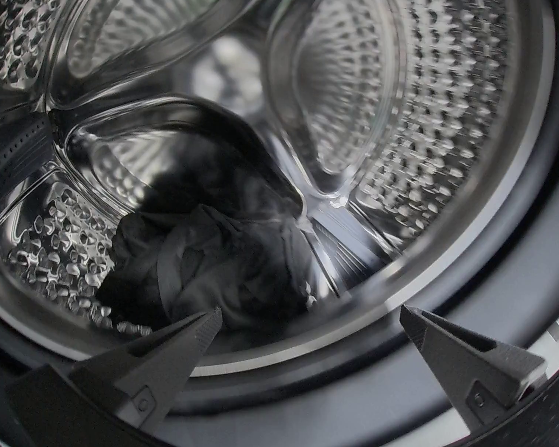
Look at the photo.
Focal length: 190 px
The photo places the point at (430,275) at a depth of 9 centimeters.
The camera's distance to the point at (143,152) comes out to 22 centimeters.
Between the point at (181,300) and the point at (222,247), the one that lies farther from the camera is the point at (222,247).
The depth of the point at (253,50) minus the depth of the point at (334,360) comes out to 6 centimeters.
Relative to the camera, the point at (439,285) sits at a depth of 9 centimeters.
